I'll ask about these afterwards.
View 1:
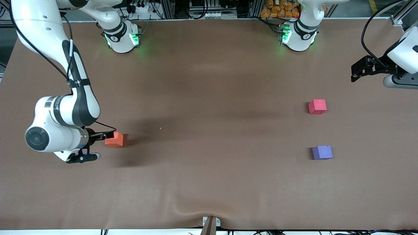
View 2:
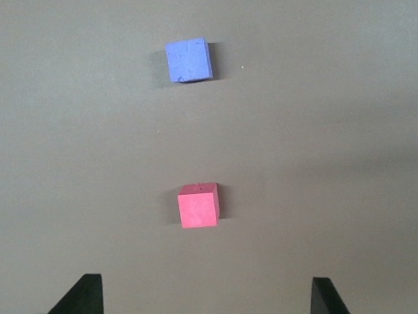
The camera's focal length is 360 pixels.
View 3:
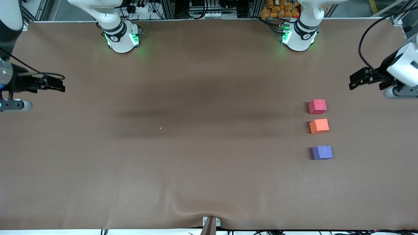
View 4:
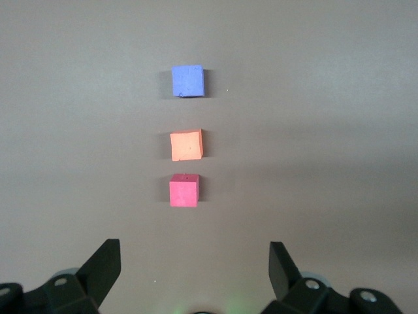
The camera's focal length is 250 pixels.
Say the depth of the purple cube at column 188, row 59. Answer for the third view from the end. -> About 0.548m.
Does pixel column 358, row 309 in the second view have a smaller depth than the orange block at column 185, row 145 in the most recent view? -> No.
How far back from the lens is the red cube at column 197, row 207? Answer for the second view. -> About 0.593m.
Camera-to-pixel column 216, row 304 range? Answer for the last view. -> About 0.693m.
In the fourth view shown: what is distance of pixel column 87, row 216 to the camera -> About 0.643m.
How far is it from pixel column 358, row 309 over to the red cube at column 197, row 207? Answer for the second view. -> About 0.379m.
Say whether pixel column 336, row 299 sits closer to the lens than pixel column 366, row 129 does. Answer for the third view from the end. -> Yes.
